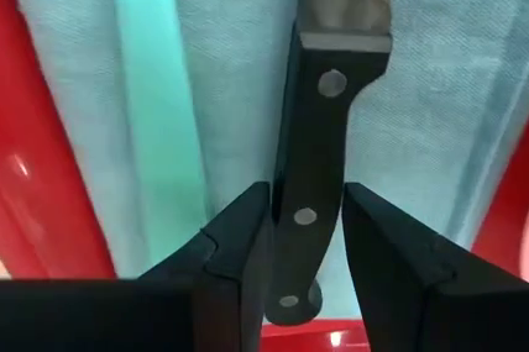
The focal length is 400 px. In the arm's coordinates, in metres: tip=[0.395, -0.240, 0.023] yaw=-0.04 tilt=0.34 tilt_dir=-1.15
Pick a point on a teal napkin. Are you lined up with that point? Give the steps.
Teal napkin: pixel (235, 56)
Going straight down, the gripper lands at: (311, 203)
Gap right in the image ≈ -0.018 m
Gap up in the image ≈ 0.041 m
Image right, in the arm's axes = (cos(yaw), sin(yaw)) = (cos(-0.04), sin(-0.04)) = (0.999, -0.040)
Image up, in the arm's axes = (-sin(yaw), cos(yaw)) = (0.040, 0.999)
Move = gap right × image right + gap up × image up = -0.018 × (0.999, -0.040) + 0.041 × (0.040, 0.999) = (-0.016, 0.042) m
New position = tip + move = (0.395, -0.240) + (-0.016, 0.042) = (0.379, -0.198) m
Length of the move = √((-0.016)² + 0.042²) = 0.045 m
Lined up (within 0.02 m)? 0.045 ≥ 0.02, so no
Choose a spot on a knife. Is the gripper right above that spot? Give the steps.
Knife: pixel (312, 167)
Going straight down, the gripper lands at: (311, 203)
Gap right in the image ≈ -0.002 m
Gap up in the image ≈ 0.018 m
Image right, in the arm's axes = (cos(yaw), sin(yaw)) = (cos(-0.04), sin(-0.04)) = (0.999, -0.040)
Image up, in the arm's axes = (-sin(yaw), cos(yaw)) = (0.040, 0.999)
Move = gap right × image right + gap up × image up = -0.002 × (0.999, -0.040) + 0.018 × (0.040, 0.999) = (-0.001, 0.018) m
New position = tip + move = (0.395, -0.240) + (-0.001, 0.018) = (0.394, -0.222) m
Length of the move = √((-0.001)² + 0.018²) = 0.018 m
Lined up (within 0.02 m)? 0.018 < 0.02, so yes
